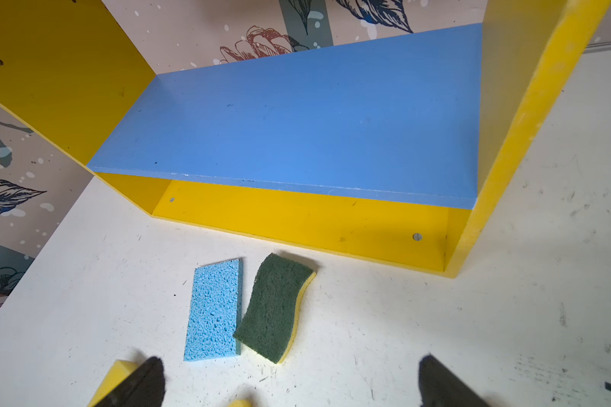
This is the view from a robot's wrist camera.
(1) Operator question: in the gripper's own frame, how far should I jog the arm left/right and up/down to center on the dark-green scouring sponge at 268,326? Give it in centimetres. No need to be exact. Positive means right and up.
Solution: -3, -15
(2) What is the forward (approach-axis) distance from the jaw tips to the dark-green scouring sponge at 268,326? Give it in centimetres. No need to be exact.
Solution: 16
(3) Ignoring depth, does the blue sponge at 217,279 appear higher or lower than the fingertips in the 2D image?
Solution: higher
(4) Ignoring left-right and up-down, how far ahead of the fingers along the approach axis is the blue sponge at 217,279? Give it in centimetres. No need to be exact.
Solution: 23
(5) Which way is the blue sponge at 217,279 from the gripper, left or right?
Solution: left
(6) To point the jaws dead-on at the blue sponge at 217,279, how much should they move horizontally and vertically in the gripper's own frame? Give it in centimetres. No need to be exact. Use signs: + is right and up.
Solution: -11, -14
